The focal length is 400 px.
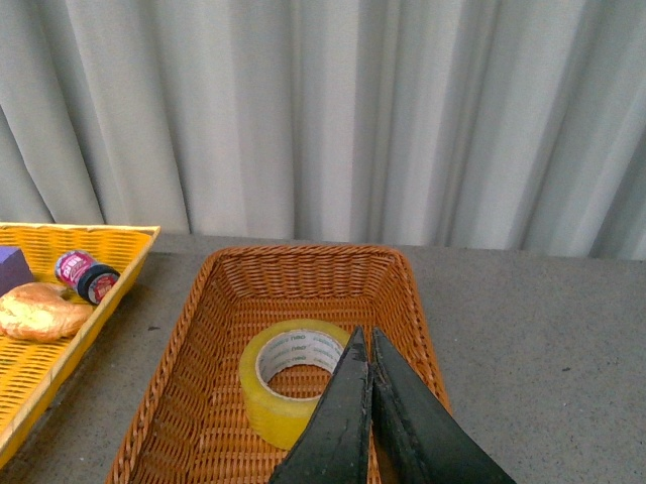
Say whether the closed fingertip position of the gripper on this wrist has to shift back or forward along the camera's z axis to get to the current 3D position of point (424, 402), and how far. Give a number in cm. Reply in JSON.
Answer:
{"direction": "back", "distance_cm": 3.0}

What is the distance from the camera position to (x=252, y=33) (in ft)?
1.590

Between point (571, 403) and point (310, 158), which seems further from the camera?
point (310, 158)

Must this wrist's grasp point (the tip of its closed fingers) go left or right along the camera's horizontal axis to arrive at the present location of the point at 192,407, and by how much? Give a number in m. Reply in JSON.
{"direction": "left", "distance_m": 0.124}

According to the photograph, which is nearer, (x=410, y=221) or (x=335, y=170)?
(x=335, y=170)

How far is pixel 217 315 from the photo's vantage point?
0.451 meters

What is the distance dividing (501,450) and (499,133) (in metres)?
0.412

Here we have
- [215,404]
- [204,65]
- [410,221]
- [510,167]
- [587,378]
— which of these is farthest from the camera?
[410,221]

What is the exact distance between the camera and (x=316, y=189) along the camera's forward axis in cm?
62.9

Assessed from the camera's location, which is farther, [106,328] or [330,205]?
[330,205]

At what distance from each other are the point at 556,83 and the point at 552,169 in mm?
154

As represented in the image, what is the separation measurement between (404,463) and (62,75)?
26.93 inches

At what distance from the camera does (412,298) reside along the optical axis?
42.3 cm

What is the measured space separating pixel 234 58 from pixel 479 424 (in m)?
0.491

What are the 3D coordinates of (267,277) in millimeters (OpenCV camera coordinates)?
(-69, 39, 504)

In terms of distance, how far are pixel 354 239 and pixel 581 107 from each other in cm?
37.1

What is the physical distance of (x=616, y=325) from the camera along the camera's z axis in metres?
0.488

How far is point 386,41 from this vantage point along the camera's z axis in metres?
0.518

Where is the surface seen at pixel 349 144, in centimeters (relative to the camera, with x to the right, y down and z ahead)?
(3.7, -14.3, 56.3)

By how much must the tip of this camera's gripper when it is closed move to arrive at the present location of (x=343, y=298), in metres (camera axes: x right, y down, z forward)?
(0.017, 0.043, 0.405)

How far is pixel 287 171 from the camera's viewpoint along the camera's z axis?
60.3cm

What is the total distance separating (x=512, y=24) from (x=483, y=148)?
0.530ft

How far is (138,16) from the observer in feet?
1.597

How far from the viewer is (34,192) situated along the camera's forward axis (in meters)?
0.626

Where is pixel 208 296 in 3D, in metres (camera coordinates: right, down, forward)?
(-0.128, 0.056, 0.449)

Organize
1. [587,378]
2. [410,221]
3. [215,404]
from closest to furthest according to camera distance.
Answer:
[215,404] → [587,378] → [410,221]

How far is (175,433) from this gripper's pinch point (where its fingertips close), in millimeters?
288
